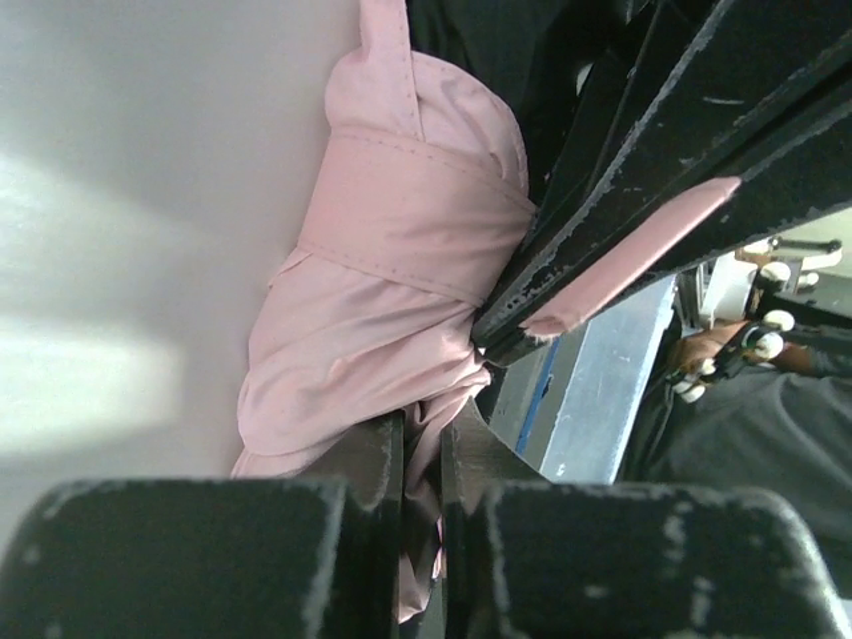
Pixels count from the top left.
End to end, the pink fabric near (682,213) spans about 4.0 cm.
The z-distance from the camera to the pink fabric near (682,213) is 7.9 cm.
